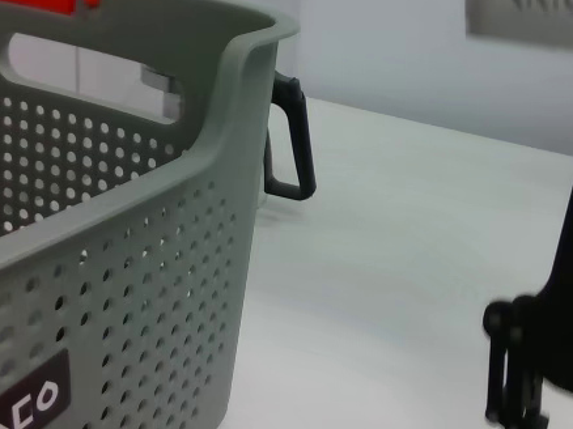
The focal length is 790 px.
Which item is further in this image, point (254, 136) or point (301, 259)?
point (301, 259)

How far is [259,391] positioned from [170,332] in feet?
0.43

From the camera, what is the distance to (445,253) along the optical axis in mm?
596

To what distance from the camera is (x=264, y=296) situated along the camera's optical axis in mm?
507

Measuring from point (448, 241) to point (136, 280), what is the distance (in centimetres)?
39.4

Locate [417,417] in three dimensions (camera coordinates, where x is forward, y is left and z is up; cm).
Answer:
(40.9, -6.7, -10.4)

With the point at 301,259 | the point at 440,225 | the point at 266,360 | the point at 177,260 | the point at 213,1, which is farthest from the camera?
the point at 440,225

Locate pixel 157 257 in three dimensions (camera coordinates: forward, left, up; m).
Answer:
(0.269, 0.043, -0.014)

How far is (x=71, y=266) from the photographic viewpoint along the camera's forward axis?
0.22 m

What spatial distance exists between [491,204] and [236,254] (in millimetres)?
418

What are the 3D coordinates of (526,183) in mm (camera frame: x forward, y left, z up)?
(759, -230, 30)

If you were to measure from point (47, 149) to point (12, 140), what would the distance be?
0.82 inches

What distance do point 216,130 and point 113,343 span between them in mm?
78

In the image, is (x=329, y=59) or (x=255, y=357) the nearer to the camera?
(x=255, y=357)

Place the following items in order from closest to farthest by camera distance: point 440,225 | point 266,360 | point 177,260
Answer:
point 177,260
point 266,360
point 440,225

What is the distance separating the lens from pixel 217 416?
366 millimetres

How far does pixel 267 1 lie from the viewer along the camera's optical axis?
0.87 m

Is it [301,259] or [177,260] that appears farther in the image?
[301,259]

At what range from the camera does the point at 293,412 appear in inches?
15.84

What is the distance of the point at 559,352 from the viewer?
28.5 centimetres

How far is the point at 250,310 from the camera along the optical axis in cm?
48.8

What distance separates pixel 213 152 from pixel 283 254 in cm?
29.9

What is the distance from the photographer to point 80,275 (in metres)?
0.23
